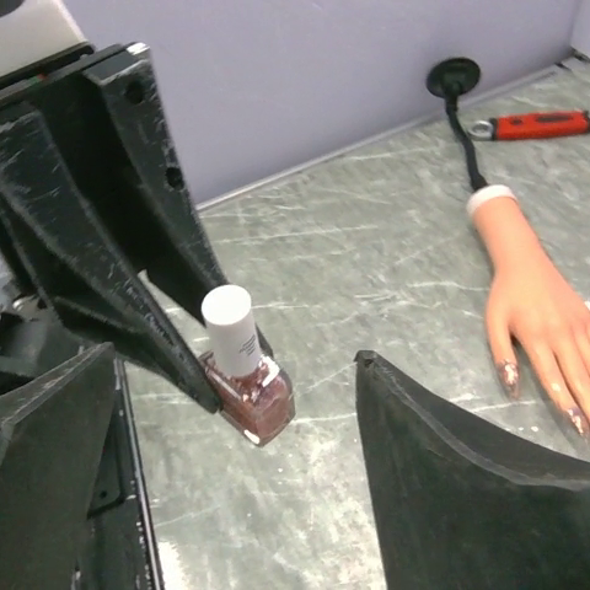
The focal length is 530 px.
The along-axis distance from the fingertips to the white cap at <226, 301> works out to 0.025 m.
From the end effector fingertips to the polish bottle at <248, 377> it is 0.040 m.
